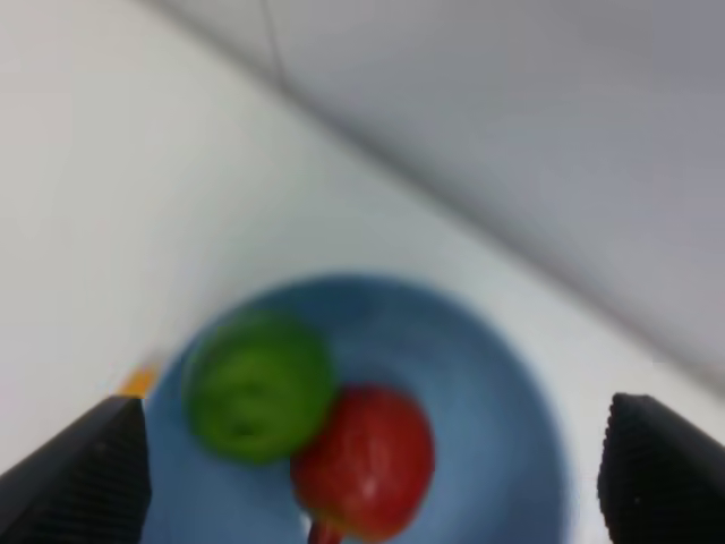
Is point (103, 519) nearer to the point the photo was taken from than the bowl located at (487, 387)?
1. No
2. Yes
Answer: 2
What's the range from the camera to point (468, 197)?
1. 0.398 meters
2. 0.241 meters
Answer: 1
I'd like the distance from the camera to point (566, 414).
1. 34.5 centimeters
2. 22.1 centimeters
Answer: 1
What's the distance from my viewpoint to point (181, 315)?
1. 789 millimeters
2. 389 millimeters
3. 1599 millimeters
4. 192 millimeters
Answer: 2
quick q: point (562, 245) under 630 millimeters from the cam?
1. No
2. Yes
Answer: 2
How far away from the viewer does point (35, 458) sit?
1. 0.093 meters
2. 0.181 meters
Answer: 1
